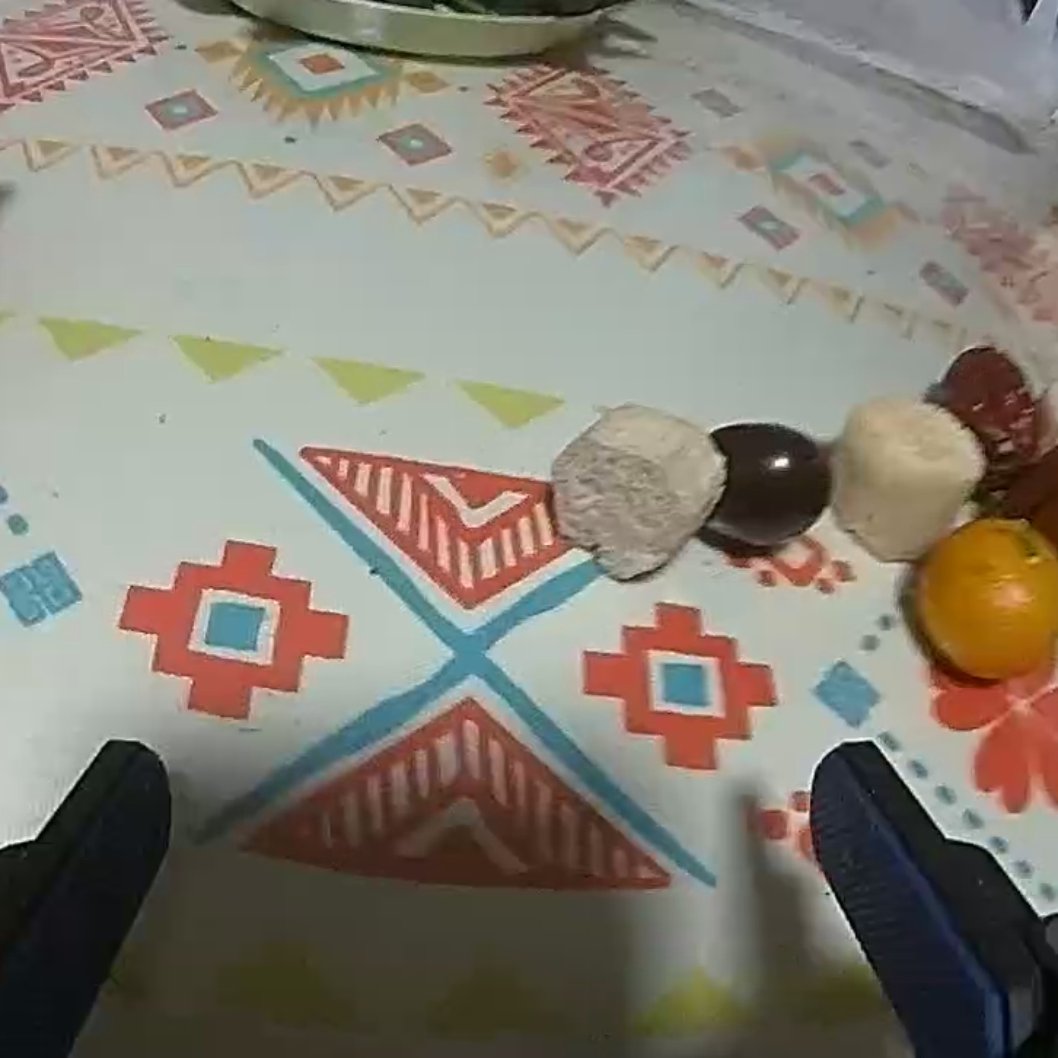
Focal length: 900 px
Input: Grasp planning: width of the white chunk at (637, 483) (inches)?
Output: Probably around 1.2 in.
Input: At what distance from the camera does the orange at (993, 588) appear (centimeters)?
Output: Estimated at 15.4 cm.
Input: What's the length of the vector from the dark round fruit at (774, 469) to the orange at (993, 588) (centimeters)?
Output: It's about 5.0 cm.
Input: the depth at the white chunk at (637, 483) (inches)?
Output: 6.0 in from the camera.
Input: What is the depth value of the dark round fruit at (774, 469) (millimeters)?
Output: Approximately 163 mm.
